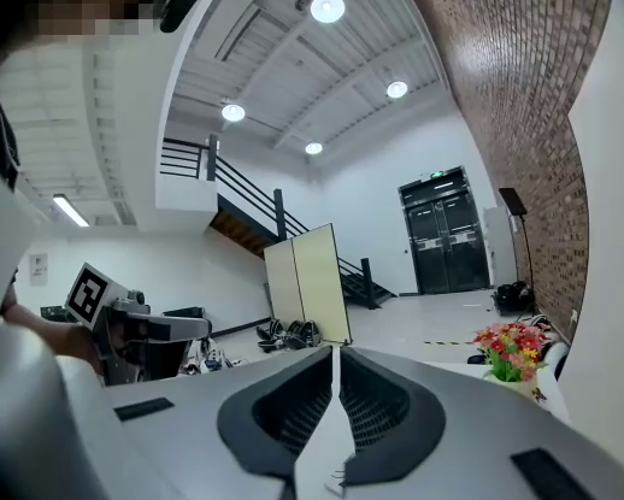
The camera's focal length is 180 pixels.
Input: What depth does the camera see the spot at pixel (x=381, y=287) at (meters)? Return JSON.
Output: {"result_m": 5.251}
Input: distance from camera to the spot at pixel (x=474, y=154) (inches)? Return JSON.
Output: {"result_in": 129.7}
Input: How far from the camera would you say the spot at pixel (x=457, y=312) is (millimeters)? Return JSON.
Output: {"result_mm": 2507}
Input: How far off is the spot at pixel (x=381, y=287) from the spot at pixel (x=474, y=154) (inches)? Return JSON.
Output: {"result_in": 182.6}
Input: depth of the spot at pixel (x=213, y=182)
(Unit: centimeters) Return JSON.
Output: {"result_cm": 318.1}
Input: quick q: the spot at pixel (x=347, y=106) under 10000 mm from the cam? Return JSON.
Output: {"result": true}
